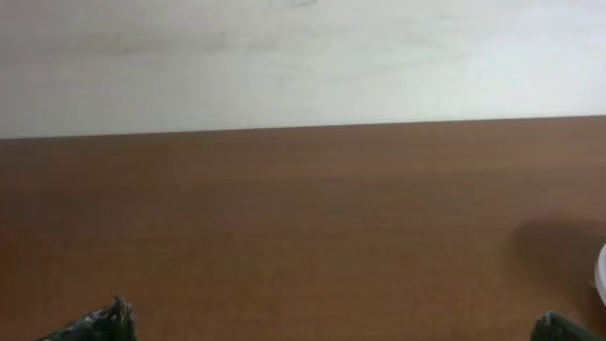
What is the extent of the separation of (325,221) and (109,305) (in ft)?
0.652

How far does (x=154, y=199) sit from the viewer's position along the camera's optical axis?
48.2cm

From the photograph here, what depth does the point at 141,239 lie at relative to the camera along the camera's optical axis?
1.376 feet

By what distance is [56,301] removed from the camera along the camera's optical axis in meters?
0.354

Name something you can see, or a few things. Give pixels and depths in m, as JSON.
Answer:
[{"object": "wall", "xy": [338, 25], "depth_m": 0.562}, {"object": "table", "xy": [314, 235], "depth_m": 0.399}]

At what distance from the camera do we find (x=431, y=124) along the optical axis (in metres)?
0.607

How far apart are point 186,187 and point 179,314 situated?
0.198 meters

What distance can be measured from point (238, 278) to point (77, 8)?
443 millimetres

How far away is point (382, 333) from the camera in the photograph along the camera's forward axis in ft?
0.960

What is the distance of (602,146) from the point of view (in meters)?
0.506

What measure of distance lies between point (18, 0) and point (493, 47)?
0.625 meters

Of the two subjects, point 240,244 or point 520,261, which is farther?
point 240,244

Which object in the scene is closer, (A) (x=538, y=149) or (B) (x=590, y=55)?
(A) (x=538, y=149)

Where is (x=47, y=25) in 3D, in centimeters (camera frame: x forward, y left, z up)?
(59.5, 33.7, 19.2)

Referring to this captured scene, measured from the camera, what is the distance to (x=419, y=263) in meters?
0.352

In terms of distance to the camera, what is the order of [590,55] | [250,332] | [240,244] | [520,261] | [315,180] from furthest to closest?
[590,55], [315,180], [240,244], [520,261], [250,332]

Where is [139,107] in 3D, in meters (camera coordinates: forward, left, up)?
(0.641, 0.237, 0.091)

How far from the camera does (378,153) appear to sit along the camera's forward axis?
1.770 ft
